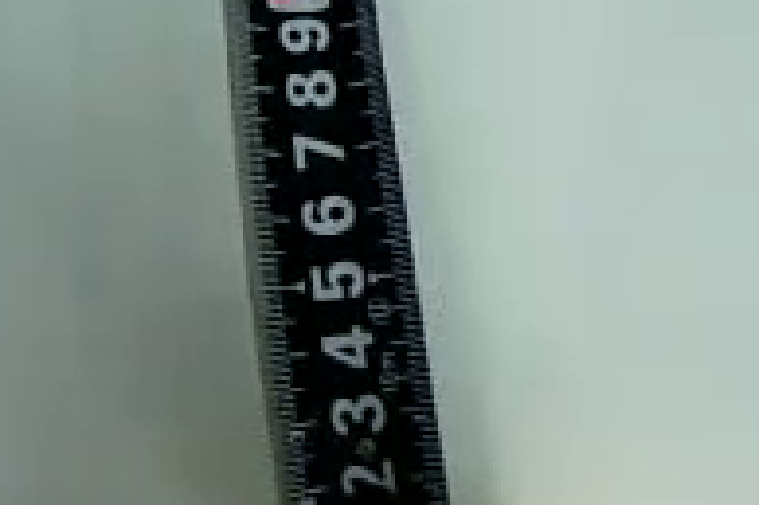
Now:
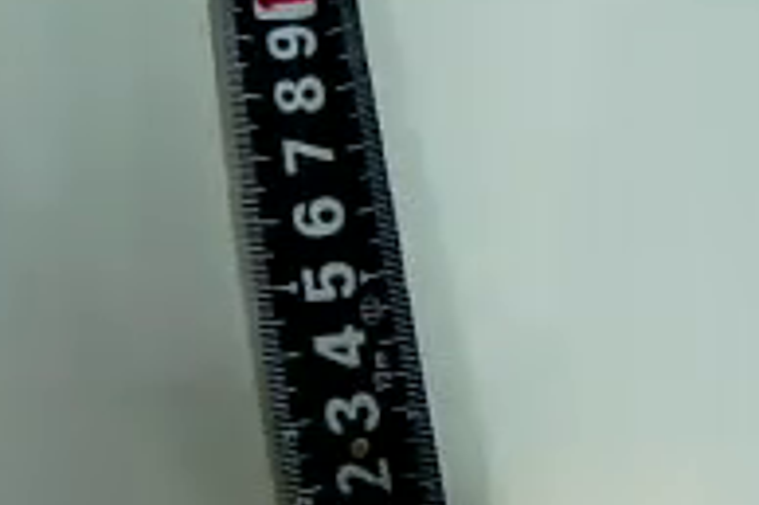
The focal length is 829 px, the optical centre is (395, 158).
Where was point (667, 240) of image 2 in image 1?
[645, 139]
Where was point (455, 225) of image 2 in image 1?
[435, 112]
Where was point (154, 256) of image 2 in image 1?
[137, 135]
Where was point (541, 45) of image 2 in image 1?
out of view
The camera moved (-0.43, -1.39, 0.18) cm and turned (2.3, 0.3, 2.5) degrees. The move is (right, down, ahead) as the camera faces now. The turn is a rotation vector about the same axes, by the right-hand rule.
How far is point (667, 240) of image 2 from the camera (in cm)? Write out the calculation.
Match in image 1: (645, 139)
Lens distortion: too large to triangulate
Depth by eye ≈ 13.8 cm
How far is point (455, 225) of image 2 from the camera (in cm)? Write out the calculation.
Match in image 1: (435, 112)
Lens distortion: small
Without the rotation = (435, 112) rotated by (-2.3, -0.3, -2.5) degrees = (429, 144)
Disparity in y = 144 − 225 = -81 px
Pixels from centre = 144 − 158 = -14 px
Depth = (focal length × move down − pixels from centre × move ahead) ÷ disparity = (829 × (-1.39) − (-14) × 0.18) ÷ (-81) = (-1152.31 − (-2.52)) ÷ (-81) = -1149.79 ÷ (-81) = 14.2 cm
